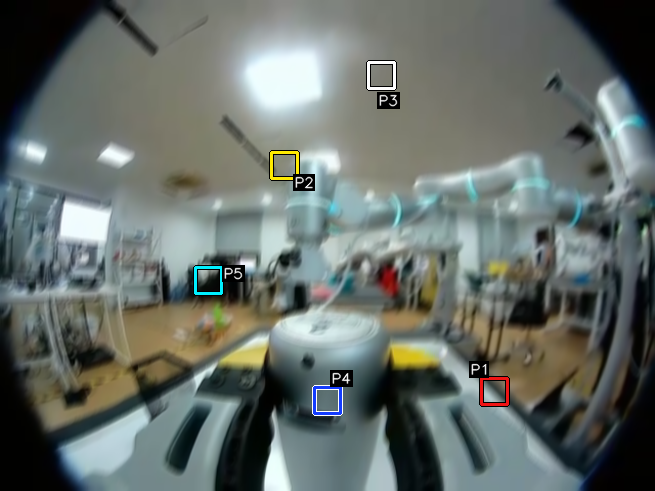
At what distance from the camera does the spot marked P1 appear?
Approximately 0.26 meters
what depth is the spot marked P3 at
Approximately 1.44 meters
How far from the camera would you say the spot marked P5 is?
Approximately 4.69 meters
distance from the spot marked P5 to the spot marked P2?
Approximately 3.39 meters
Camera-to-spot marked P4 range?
Approximately 0.07 meters
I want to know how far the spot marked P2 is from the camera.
Approximately 3.33 meters
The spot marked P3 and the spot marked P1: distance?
Approximately 2.22 meters
